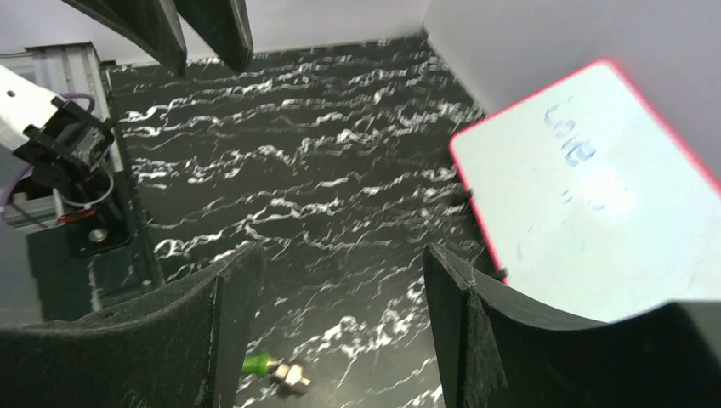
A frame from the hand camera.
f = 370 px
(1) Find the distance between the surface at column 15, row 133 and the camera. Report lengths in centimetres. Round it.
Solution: 38
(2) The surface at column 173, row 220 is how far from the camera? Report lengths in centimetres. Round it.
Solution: 53
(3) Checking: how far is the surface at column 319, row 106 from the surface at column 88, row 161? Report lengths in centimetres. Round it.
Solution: 40
